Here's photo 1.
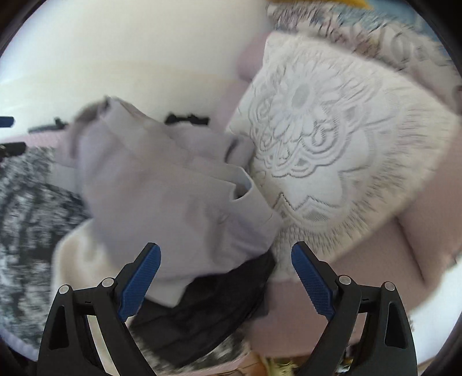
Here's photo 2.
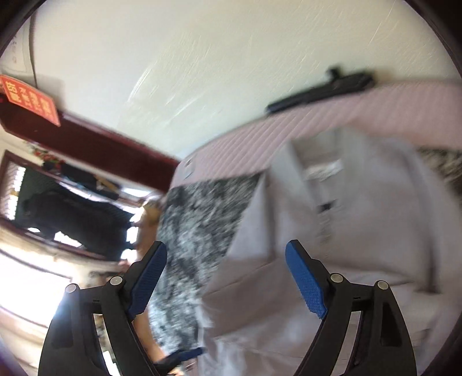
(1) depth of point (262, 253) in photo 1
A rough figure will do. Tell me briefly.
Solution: Roughly 29 centimetres.
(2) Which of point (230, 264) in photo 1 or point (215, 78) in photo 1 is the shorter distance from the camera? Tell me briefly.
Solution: I'd say point (230, 264) in photo 1.
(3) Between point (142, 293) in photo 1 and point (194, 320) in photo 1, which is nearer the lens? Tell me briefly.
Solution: Point (142, 293) in photo 1, I think.
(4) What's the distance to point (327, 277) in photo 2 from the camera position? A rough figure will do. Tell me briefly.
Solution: Maybe 7 centimetres.
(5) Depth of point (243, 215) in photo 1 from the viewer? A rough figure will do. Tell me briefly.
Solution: Around 26 centimetres.
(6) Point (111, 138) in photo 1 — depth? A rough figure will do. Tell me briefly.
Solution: Roughly 28 centimetres.
